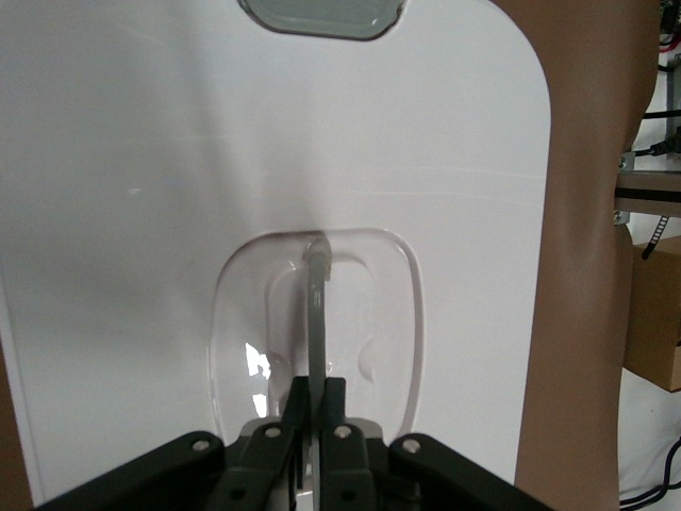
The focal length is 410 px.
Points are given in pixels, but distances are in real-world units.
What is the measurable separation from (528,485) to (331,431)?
0.520 meters

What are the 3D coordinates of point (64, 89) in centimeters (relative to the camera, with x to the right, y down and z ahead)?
(-9.0, -5.5, 13.2)

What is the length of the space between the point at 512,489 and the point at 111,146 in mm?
156

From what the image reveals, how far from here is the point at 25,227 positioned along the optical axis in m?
0.138

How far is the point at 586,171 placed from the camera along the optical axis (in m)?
0.428

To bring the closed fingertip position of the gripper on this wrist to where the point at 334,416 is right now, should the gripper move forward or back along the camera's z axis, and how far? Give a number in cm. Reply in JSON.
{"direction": "back", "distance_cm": 3.4}

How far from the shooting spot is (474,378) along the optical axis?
210mm

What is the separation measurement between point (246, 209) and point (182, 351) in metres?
0.062

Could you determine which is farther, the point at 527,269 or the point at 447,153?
the point at 527,269

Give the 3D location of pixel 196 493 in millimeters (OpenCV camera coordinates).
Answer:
(-39, 61, 108)

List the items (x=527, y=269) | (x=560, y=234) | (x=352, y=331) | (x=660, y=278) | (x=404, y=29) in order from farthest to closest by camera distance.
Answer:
(x=660, y=278), (x=560, y=234), (x=527, y=269), (x=352, y=331), (x=404, y=29)

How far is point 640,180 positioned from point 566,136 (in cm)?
8.6

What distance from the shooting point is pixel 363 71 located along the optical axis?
0.159m

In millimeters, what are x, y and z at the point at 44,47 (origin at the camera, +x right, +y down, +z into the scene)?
(-93, -66, 127)

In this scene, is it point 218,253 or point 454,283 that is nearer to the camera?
point 218,253

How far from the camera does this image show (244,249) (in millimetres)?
161

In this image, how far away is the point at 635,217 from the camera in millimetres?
471

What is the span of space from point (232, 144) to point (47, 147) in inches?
2.33

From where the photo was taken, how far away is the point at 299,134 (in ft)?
0.516

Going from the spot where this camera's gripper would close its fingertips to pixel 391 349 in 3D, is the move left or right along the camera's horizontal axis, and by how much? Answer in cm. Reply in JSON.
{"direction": "right", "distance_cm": 3.2}

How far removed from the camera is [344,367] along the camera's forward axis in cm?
18.5

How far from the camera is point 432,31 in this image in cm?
16.4

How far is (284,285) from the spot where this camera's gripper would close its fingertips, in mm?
54

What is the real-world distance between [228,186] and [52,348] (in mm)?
88

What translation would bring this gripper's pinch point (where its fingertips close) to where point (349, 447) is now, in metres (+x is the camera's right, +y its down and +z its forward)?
(0.012, -0.012, -0.054)

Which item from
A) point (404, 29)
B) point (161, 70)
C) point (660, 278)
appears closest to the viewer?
point (161, 70)

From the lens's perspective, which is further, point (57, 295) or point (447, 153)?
point (447, 153)
